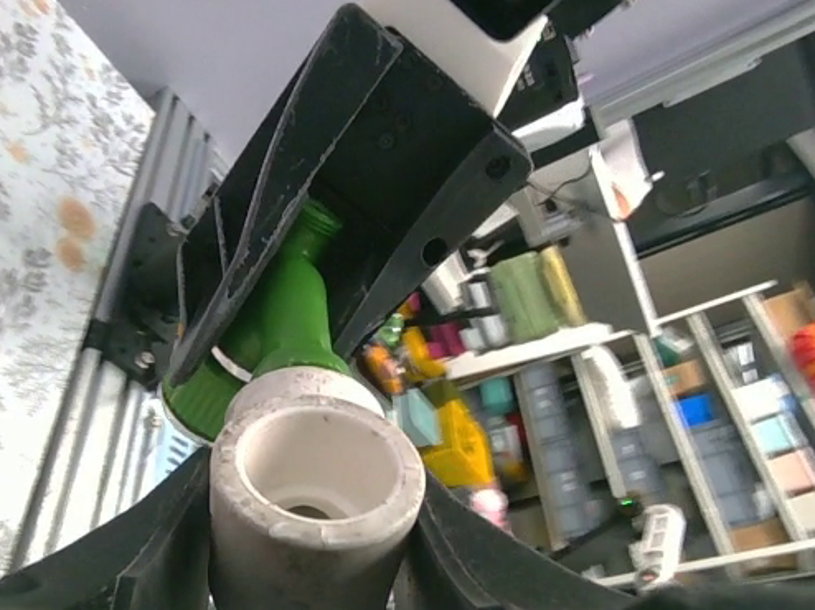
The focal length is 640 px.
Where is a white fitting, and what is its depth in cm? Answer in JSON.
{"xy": [315, 477], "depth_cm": 11.1}
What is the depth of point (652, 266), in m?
4.67
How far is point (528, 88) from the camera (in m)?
0.26
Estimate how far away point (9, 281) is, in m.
0.46
